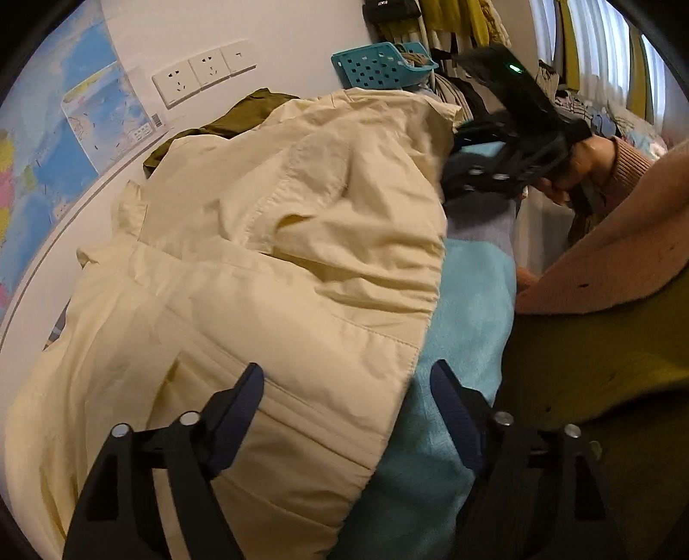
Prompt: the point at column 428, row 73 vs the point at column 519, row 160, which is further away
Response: the point at column 428, row 73

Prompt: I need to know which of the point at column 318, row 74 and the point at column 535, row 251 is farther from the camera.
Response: the point at column 535, row 251

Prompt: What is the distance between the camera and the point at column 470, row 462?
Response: about 61 mm

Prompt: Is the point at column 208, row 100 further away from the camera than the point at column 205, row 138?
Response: yes

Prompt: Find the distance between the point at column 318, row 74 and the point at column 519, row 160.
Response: about 770 mm

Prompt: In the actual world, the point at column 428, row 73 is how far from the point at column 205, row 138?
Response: about 767 mm

